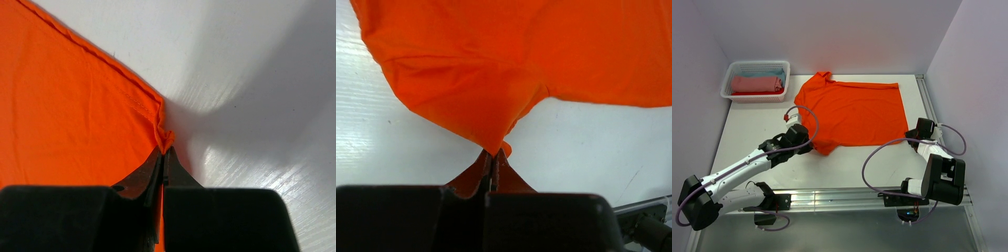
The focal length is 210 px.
real distance the surface at (632, 74) to the cloth at (493, 78): 26.9 cm
estimated 3D distance, the surface at (606, 141) to the surface at (388, 239): 39.6 cm
sensor-to-surface at (352, 222) distance: 3.1 cm
sensor-to-cloth at (493, 78) distance: 25.5 cm
the surface at (632, 74) depth value: 36.4 cm
